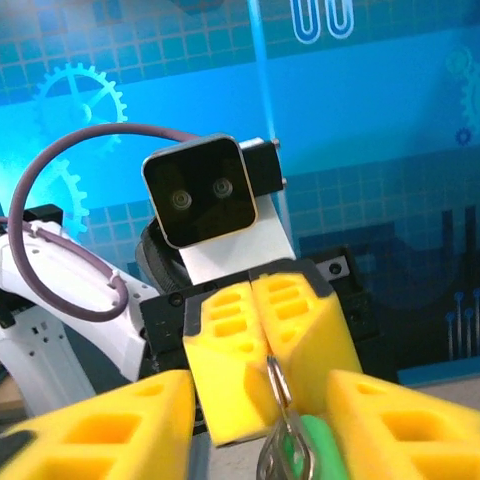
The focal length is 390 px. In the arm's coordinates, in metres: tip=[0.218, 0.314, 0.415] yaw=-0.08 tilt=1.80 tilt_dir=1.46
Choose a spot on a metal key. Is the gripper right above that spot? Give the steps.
Metal key: pixel (274, 462)
Spot straight below the gripper: (260, 404)
Error right in the image ≈ 0.002 m
Error up in the image ≈ -0.007 m
Image right, in the arm's axes = (cos(yaw), sin(yaw)) = (cos(-0.08), sin(-0.08)) = (0.997, -0.080)
Image up, in the arm's axes = (-sin(yaw), cos(yaw)) = (0.080, 0.997)
Move = error right · image right + error up · image up = 0.002 · (0.997, -0.080) + (-0.007) · (0.080, 0.997) = (0.001, -0.007) m
Goal = tip + move = (0.218, 0.314) + (0.001, -0.007) = (0.219, 0.307) m
Distance to move = √(0.001² + (-0.007)²) = 0.007 m
Lined up (within 0.02 m)? 0.007 < 0.02, so yes
